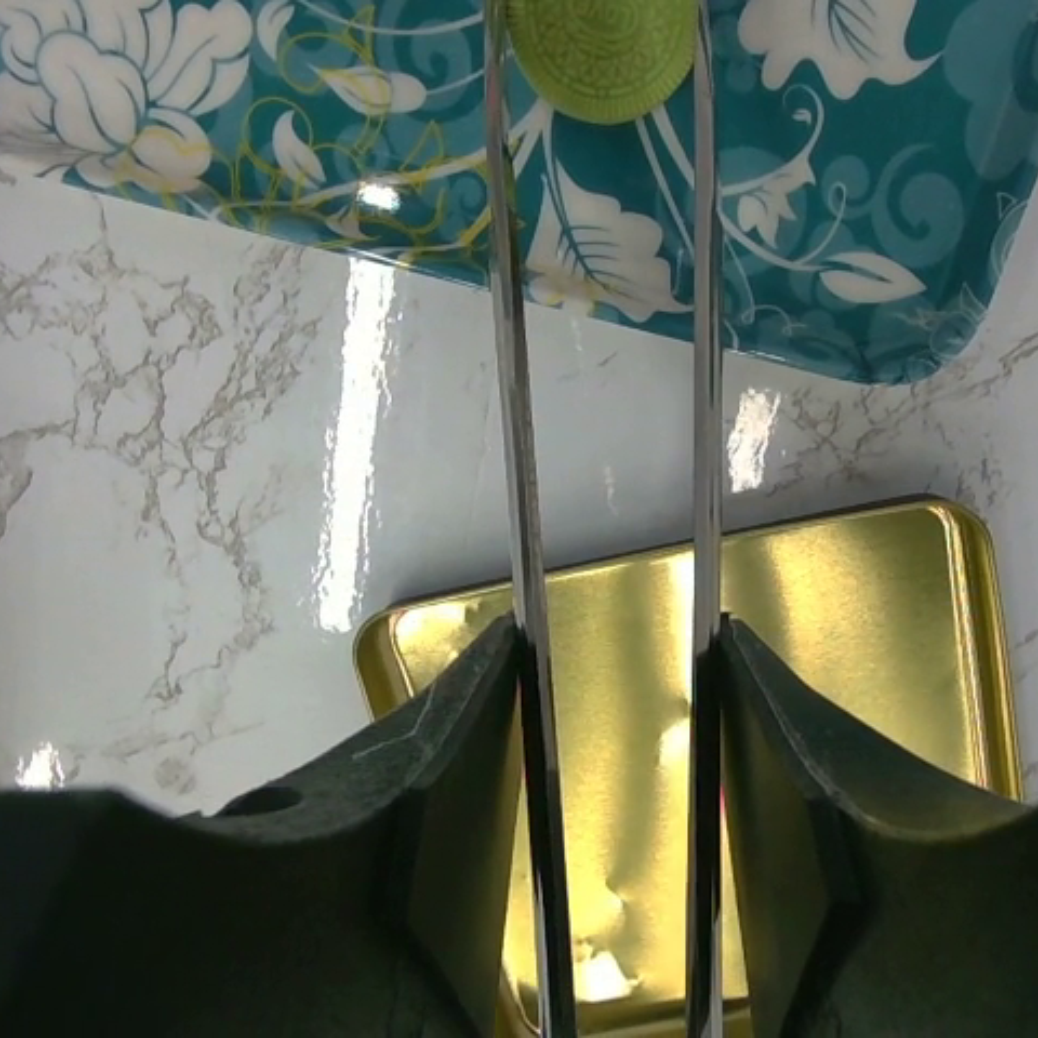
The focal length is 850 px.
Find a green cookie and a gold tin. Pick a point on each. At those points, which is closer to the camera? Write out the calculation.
Green cookie: at (602, 59), depth ~ 19.2 cm
Gold tin: at (876, 600), depth ~ 23.8 cm
Depths: 19.2 < 23.8
Closer to the camera: green cookie
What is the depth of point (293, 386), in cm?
22.4
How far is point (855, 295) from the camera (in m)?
0.211
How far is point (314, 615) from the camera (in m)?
0.245
